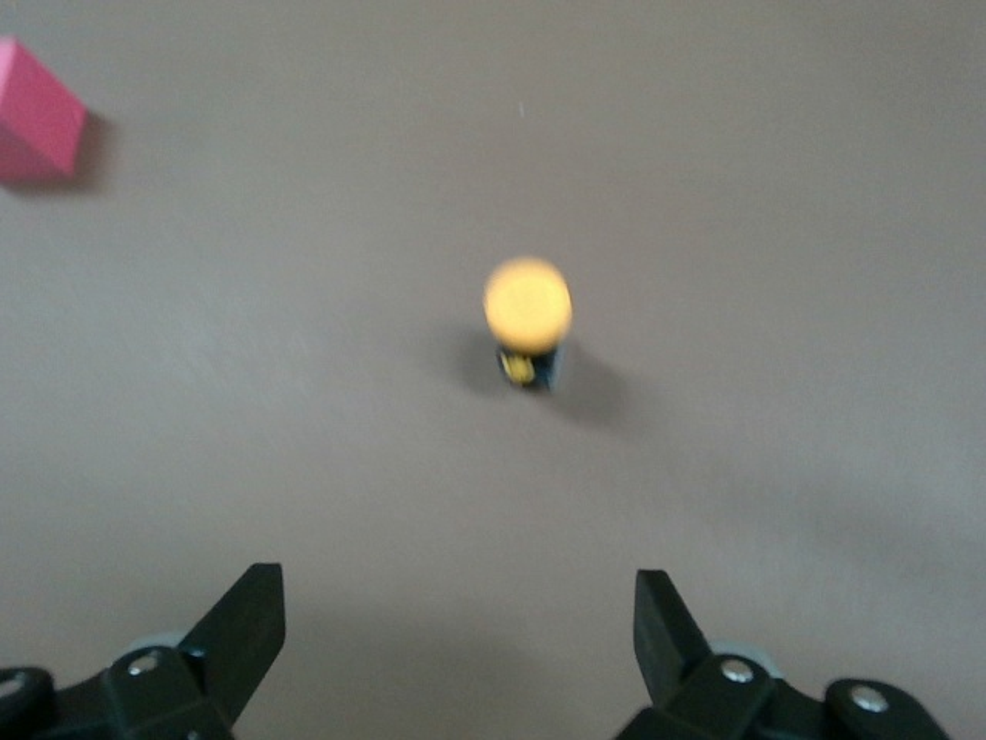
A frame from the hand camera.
> To aim at the red cube, where should the TCP go, across and up or down (centimeters)?
left by 28.8 cm / up by 21.2 cm
> What forward advance puts the fingertips level with the red cube (centimeters)?
24.3 cm
